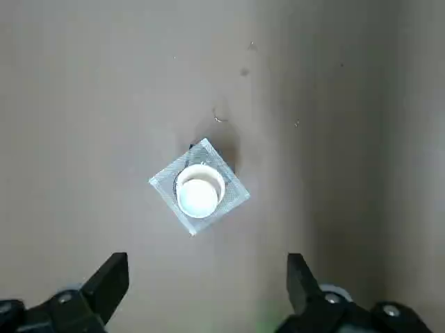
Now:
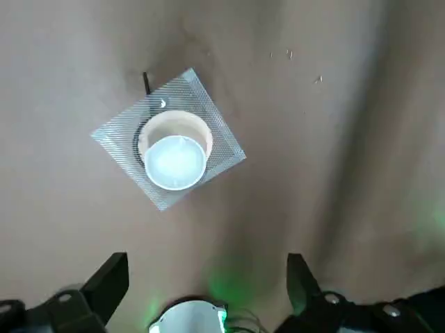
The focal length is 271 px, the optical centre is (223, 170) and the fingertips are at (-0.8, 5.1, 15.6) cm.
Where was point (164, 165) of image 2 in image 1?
[190, 200]
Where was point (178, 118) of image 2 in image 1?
[200, 169]
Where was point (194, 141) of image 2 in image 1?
[209, 184]
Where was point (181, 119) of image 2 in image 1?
[202, 170]
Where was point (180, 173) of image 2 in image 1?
[200, 206]
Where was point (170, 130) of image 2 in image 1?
[195, 177]
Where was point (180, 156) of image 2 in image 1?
[200, 194]
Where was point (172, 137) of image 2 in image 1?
[194, 181]
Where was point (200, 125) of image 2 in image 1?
[215, 174]
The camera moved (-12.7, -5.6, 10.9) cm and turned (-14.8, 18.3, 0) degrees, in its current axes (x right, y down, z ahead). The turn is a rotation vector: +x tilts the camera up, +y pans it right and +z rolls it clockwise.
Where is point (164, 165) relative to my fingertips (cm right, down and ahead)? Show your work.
Match in image 1: (190, 200)
Lens distortion: small
Corrected for the turn = (190, 200) rotated by (14.8, -18.3, 0) degrees = (94, 128)
Shift in x = 94 - 164 = -70 px
Pixels from centre = 94 - 223 = -129 px
Depth = (focal length × move right - pixels from centre × move ahead) / shift = (271 × (-12.7) - (-129) × 10.9) / (-70) = (-3441.7 - (-1406.1)) / (-70) = -2035.6 / (-70) = 29.1 cm
Right of the camera = (x - centre x) × depth / focal length = (164 - 223) × 29.1 / 271 = -6.3 cm
Down from the camera = (y - centre y) × depth / focal length = (165 - 170) × 29.1 / 271 = -0.5 cm
Offset = (right, down, depth) - fingertips = (-6.3, -0.5, 29.1) - (-0.8, 5.1, 15.6) = (-5.5, -5.6, 13.5) cm
Would the fingertips close on that exact spot? no
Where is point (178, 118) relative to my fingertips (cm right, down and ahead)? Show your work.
Match in image 1: (200, 169)
Lens distortion: small
Corrected for the turn = (200, 169) rotated by (14.8, -18.3, 0) degrees = (104, 93)
Shift in x = 104 - 178 = -74 px
Pixels from centre = 104 - 223 = -119 px
Depth = (focal length × move right - pixels from centre × move ahead) / shift = (271 × (-12.7) - (-119) × 10.9) / (-74) = (-3441.7 - (-1297.1)) / (-74) = -2144.6 / (-74) = 29.0 cm
Right of the camera = (x - centre x) × depth / focal length = (178 - 223) × 29.0 / 271 = -4.8 cm
Down from the camera = (y - centre y) × depth / focal length = (118 - 170) × 29.0 / 271 = -5.6 cm
Offset = (right, down, depth) - fingertips = (-4.8, -5.6, 29.0) - (-0.8, 5.1, 15.6) = (-4.0, -10.7, 13.4) cm
Would the fingertips close on that exact spot? no
